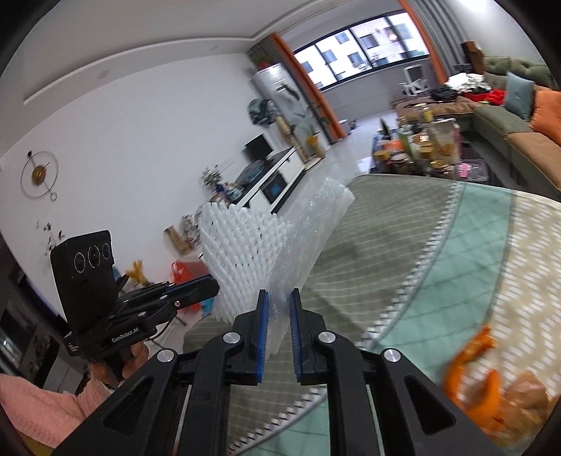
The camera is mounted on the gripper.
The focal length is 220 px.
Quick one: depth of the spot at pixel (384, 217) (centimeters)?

25.4

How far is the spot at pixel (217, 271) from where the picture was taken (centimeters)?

18.7

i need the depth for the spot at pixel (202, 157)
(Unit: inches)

81.1

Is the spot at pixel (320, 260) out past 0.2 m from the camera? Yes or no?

yes

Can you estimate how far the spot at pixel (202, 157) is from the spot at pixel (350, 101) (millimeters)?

3206

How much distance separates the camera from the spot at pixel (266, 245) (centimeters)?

19.9

